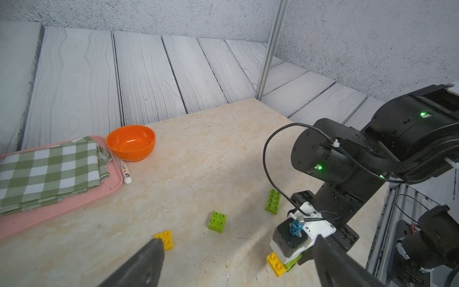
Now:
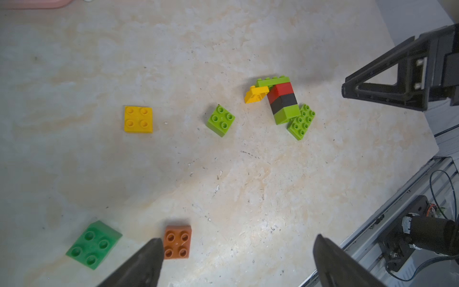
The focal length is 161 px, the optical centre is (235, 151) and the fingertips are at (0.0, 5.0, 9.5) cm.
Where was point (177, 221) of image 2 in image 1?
out of view
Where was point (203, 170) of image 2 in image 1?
[213, 264]
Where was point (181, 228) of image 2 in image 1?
out of view
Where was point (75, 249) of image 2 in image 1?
out of view
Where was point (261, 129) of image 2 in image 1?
[247, 217]
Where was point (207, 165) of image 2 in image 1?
[216, 258]
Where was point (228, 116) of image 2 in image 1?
[221, 216]
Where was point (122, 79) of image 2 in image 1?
[150, 219]
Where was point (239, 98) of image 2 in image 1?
[226, 202]
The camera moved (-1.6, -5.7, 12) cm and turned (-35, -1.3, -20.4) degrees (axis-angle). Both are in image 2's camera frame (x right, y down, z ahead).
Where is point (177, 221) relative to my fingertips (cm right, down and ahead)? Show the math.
In image 1: out of view, so can't triangulate
Depth: about 21.3 cm
Right of the camera: about -7.7 cm
Down from the camera: about 8.6 cm
Offset = (right, down, depth) - fingertips = (-7.7, 8.6, 21.3) - (0.0, 5.0, 9.5) = (-7.7, 3.6, 11.8) cm
Would the fingertips close on that exact spot? no
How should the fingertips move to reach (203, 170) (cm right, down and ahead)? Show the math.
In image 1: (213, 264)
Lens distortion: small, but non-square pixels can throw off triangulation
Depth: about 23.5 cm
Right of the camera: about -4.7 cm
Down from the camera: about 2.5 cm
Offset = (right, down, depth) - fingertips = (-4.7, 2.5, 23.5) - (0.0, 5.0, 9.5) = (-4.7, -2.5, 14.0) cm
Would the fingertips close on that exact spot? no
